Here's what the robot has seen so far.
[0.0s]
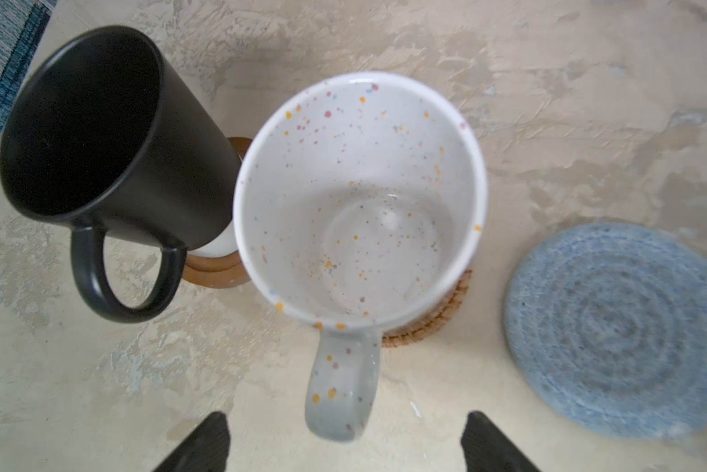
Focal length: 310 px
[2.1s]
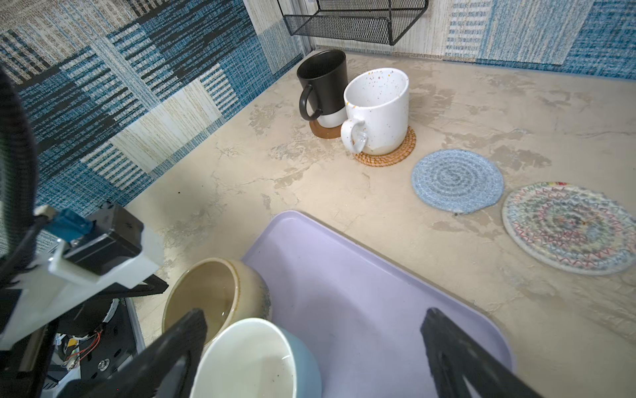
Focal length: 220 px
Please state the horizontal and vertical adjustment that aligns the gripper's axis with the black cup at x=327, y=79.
2.6 cm to the right / 8.2 cm up

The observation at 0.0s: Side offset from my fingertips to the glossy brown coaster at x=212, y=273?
9.3 cm to the left

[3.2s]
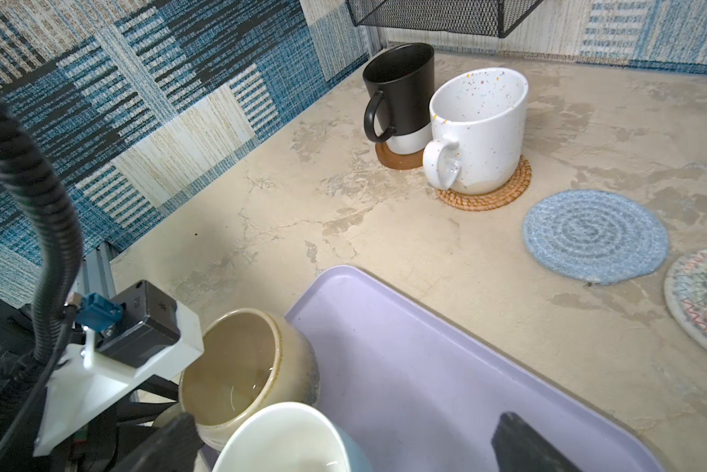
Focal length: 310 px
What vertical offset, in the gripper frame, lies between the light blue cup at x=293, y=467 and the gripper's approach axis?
13.8 cm down

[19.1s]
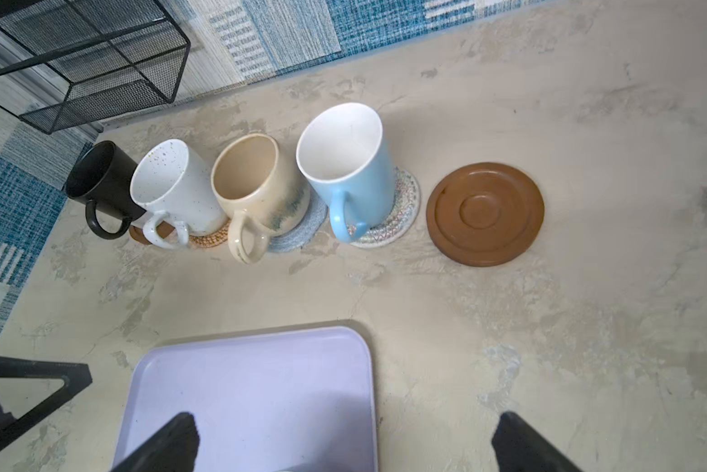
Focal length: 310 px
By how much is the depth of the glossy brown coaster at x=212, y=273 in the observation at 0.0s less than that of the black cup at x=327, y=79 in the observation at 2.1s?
14.9 cm

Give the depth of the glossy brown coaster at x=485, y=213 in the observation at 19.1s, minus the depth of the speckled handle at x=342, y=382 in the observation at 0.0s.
21.1 cm

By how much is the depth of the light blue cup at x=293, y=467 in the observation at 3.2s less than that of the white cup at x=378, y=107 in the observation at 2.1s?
7.2 cm

